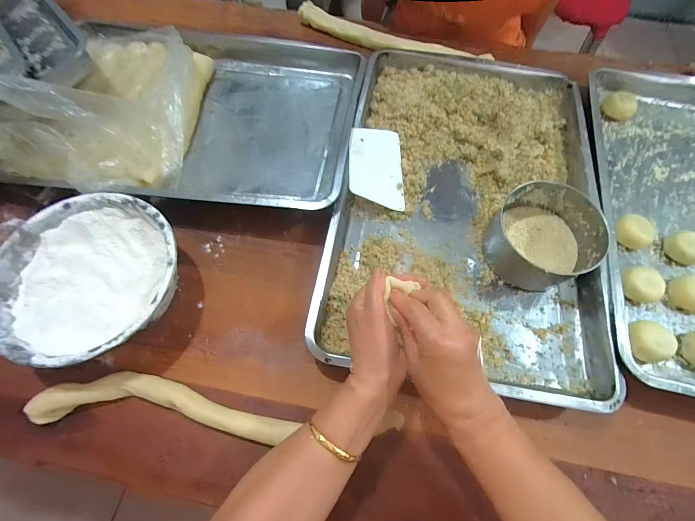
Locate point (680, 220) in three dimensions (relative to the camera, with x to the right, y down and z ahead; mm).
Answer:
(548, -66, 513)

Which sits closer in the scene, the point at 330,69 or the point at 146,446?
the point at 146,446

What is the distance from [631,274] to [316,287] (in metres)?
0.451

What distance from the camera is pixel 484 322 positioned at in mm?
441

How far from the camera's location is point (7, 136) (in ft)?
1.541

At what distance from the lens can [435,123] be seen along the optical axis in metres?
0.565

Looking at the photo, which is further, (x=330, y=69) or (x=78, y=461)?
(x=330, y=69)

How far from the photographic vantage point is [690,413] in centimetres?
39.4

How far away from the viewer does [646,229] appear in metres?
0.466

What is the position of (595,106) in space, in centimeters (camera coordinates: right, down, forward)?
(44.9, -27.8, 57.0)

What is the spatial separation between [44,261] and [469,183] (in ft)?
2.129

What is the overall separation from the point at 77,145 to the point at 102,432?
15.92 inches

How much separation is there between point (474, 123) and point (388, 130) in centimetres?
16.8

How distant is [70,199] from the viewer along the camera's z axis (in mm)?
447

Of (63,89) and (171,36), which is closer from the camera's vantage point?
(63,89)

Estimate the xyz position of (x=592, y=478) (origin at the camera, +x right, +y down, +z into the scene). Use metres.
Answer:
(0.296, 0.263, 0.375)

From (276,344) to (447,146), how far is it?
0.441 m

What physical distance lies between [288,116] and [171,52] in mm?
212

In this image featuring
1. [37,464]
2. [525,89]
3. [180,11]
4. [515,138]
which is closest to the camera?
[37,464]

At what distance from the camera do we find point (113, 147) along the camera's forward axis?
0.501 metres

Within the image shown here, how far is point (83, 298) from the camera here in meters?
0.441

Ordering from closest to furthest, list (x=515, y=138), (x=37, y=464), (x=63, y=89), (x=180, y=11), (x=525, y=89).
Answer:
(x=37, y=464) < (x=63, y=89) < (x=515, y=138) < (x=525, y=89) < (x=180, y=11)

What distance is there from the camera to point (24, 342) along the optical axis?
1.285ft
